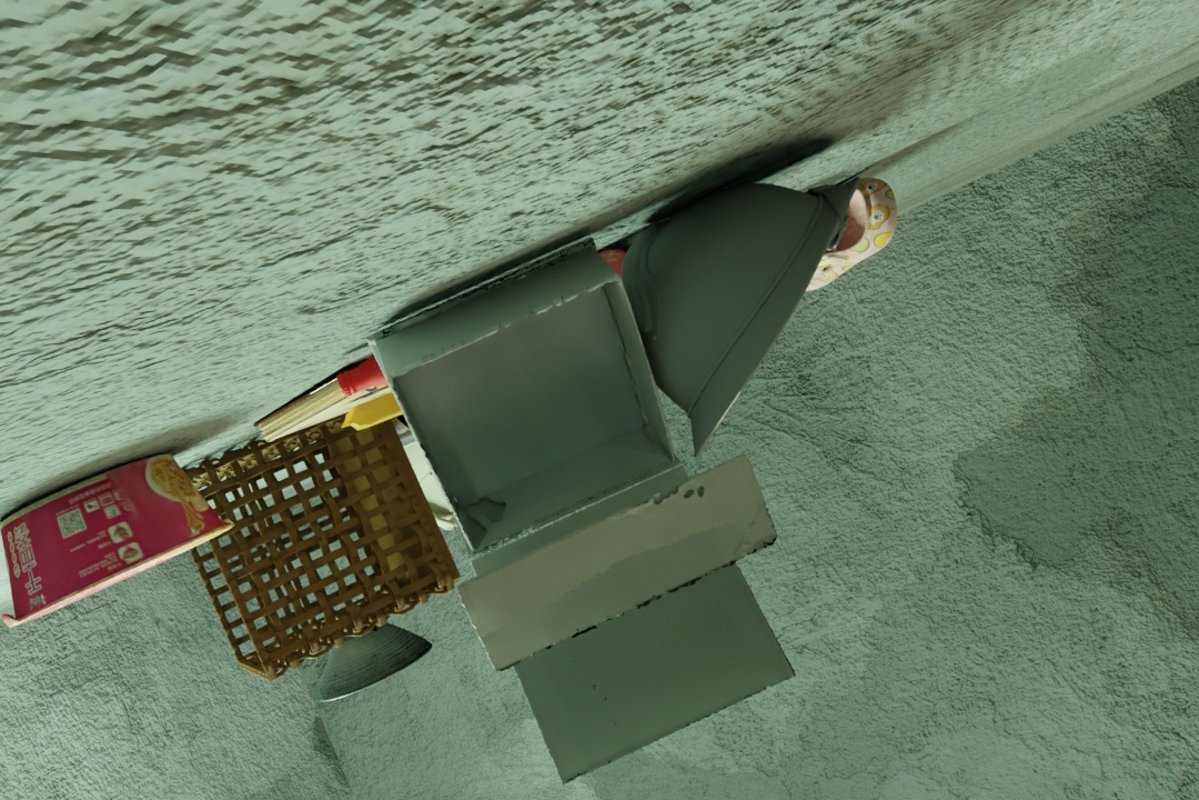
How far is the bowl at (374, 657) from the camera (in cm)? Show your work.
Edge pixels: (317, 698), (429, 641)
Physical span: about 13.9 cm
Span in pixels = sqrt((429 - 317)^2 + (698 - 641)^2) = 126 px
Focal length: about 1020 px
Distance from the camera = focal length * physical span / span in pixels = 1020 * 13.9 / 126 = 112.5 cm
